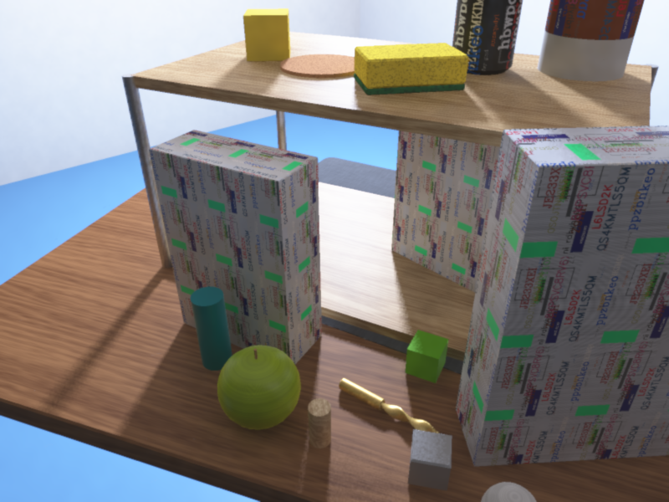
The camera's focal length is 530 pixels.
Please identify which of the box near x=244, y=235 and the block near x=267, y=34 is nearest the camera.
the box
Please identify which of point x=401, y=143 and the cylinder near x=211, y=327 is nearest the camera.
the cylinder near x=211, y=327
Please identify which of point x=630, y=145 and point x=453, y=365 is nearest the camera.
point x=630, y=145
Please identify which of point x=475, y=267 and point x=0, y=260 is nearest the camera.
point x=475, y=267
Can you tell how far point x=513, y=392 is from the camera? No need to be exact.
roughly 400 mm
From where this photo was taken, how far away is point x=460, y=125? No need to be exact.
roughly 433 mm
